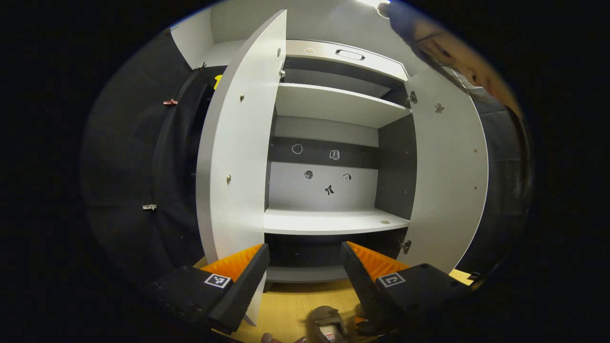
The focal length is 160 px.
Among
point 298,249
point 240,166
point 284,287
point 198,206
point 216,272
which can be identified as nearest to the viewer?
point 216,272

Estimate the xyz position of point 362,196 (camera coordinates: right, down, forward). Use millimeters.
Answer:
(283, 129, 693)

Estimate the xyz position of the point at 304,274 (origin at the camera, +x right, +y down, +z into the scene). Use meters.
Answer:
(0.001, 0.369, 0.393)

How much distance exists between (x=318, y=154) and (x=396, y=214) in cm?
45.5

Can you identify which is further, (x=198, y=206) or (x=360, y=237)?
(x=360, y=237)

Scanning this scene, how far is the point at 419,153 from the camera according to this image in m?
0.41

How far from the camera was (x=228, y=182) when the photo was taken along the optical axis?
146 millimetres

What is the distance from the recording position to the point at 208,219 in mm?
108

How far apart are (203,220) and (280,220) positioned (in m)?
0.36

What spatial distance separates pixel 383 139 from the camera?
65.6cm

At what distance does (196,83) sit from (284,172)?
108.5cm

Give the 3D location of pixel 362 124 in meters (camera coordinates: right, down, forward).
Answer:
(0.288, -0.278, 0.683)

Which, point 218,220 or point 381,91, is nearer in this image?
point 218,220

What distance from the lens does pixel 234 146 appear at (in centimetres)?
15.5

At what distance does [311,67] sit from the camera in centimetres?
47.5

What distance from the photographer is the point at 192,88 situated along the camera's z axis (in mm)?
741

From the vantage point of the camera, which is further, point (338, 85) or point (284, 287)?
point (338, 85)

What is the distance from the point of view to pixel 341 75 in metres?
0.52

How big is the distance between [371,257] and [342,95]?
50.6 centimetres

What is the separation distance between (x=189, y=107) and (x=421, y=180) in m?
1.34

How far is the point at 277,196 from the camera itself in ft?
2.16

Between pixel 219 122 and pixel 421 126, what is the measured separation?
0.57 m

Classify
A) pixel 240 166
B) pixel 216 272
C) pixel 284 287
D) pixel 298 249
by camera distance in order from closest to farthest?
pixel 216 272
pixel 240 166
pixel 284 287
pixel 298 249
